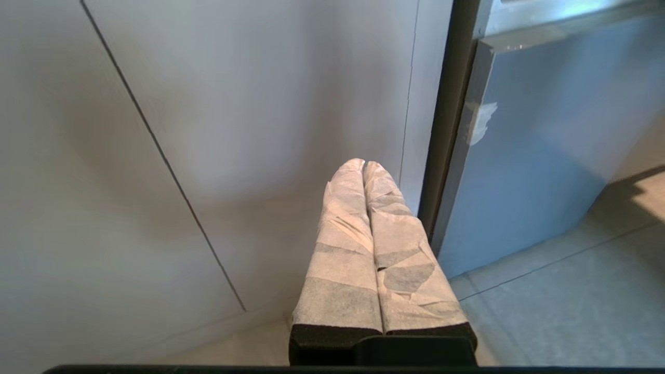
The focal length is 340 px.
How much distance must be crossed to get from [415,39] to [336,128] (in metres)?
0.21

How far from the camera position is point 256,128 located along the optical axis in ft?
1.95

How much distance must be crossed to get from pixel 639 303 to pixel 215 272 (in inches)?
49.36

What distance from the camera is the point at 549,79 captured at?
652mm

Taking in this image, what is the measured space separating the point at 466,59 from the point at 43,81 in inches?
25.75

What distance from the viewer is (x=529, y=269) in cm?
114.2

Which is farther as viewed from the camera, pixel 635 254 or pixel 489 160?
pixel 635 254

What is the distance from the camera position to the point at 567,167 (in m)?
0.90

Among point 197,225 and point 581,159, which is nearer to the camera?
point 197,225

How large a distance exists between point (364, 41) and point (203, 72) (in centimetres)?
25.7

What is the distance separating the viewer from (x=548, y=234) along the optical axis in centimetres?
116.3

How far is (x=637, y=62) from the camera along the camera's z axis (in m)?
0.71

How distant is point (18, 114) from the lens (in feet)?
1.48

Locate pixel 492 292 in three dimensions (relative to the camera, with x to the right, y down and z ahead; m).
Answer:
(0.527, 0.333, 1.096)

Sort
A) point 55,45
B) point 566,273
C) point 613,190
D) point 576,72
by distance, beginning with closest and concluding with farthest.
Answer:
point 55,45 → point 576,72 → point 566,273 → point 613,190

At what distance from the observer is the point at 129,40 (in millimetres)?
441

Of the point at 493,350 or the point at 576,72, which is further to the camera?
the point at 493,350

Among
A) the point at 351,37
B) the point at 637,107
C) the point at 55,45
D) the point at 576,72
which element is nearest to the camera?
the point at 55,45

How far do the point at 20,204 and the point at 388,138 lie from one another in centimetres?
64.5

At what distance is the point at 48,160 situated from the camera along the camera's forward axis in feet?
1.66

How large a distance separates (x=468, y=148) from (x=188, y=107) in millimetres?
536

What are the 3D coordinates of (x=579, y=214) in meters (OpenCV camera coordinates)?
(0.844, 0.089, 1.143)

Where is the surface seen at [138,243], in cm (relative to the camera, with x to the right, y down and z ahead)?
(-36.9, 10.7, 66.9)
